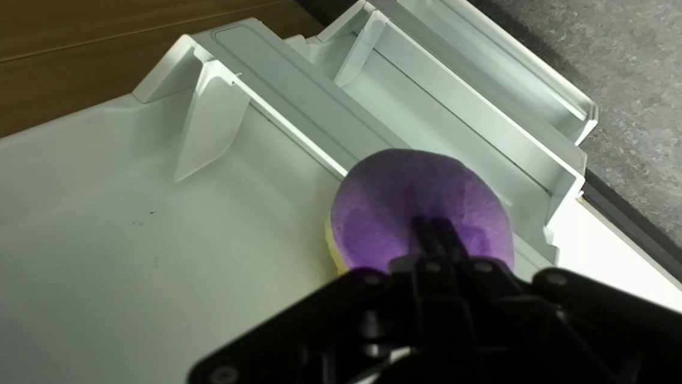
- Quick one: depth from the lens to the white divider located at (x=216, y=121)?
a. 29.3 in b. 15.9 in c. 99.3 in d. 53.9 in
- b.
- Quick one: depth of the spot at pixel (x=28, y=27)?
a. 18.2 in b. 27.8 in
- b.
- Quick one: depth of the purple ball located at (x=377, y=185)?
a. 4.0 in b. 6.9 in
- b.
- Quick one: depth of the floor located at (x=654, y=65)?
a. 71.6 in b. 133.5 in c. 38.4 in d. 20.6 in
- c.
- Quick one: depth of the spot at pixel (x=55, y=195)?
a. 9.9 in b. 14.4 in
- b.
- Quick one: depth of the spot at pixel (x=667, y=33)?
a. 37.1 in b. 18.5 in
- a.
